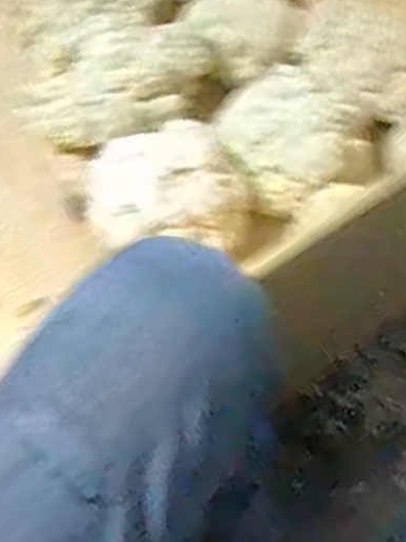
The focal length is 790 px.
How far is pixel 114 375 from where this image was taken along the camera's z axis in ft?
1.33

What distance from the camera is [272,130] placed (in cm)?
93.6

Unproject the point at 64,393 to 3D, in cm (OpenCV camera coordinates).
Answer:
(-7.0, 6.2, 40.7)

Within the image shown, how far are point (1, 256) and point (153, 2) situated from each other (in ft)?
1.55

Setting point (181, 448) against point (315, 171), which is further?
point (315, 171)

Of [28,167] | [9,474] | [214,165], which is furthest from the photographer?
[28,167]

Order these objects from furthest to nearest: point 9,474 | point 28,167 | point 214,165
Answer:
point 28,167 > point 214,165 > point 9,474

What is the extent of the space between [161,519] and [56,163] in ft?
2.25

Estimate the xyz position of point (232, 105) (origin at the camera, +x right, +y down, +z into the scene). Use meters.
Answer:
(0.037, -0.205, 0.985)

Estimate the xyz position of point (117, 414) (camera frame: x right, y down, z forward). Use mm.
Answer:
(-43, 73, 405)

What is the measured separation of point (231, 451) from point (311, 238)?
24.6 centimetres

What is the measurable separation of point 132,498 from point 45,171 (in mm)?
686

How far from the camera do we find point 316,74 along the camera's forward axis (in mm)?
1071

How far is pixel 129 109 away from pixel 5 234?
21.9 cm

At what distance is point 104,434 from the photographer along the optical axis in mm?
405

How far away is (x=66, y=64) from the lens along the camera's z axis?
1.08m

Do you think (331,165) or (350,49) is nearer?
(331,165)

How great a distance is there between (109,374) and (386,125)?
0.73 m

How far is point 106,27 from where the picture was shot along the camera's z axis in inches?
41.68

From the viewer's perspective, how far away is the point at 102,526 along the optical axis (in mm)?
401

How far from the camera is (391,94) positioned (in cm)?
101.3

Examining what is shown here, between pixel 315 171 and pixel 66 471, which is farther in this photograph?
pixel 315 171

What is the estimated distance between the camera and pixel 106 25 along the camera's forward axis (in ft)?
3.47
